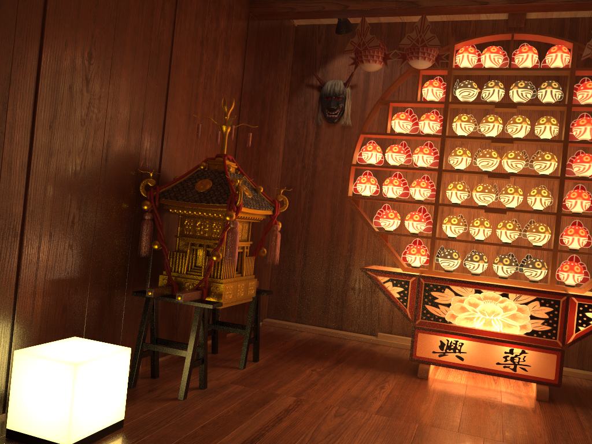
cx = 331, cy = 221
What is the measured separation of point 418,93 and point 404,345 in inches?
72.3

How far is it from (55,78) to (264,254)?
1.39 m

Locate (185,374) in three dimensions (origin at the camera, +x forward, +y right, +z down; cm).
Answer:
(239, -68, 71)

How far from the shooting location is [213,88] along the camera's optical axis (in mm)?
3209

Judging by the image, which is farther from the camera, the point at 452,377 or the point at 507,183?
the point at 507,183

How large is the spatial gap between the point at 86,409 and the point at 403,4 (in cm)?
281

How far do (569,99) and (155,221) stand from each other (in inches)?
98.3

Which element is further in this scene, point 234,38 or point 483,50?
point 483,50

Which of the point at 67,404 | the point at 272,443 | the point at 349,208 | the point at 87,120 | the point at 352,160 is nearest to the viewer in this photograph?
the point at 67,404

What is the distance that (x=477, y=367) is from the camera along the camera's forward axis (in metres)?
3.08

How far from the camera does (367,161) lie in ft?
11.4

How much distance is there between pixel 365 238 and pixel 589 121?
1.80 metres

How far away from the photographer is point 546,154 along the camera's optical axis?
3124 mm

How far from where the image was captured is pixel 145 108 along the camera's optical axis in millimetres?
2628

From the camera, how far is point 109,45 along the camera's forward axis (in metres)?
2.35

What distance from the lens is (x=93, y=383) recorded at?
184cm

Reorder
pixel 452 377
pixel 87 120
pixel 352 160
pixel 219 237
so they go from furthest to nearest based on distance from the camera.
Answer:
1. pixel 352 160
2. pixel 452 377
3. pixel 219 237
4. pixel 87 120

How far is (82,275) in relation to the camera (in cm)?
233

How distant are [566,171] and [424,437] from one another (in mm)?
1892

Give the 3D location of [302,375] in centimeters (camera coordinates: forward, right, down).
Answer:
(293, -17, 88)

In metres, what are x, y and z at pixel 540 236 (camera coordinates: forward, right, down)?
(3.10, 1.27, 0.09)

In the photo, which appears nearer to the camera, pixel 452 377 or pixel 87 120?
pixel 87 120

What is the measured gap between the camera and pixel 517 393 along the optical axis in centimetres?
300
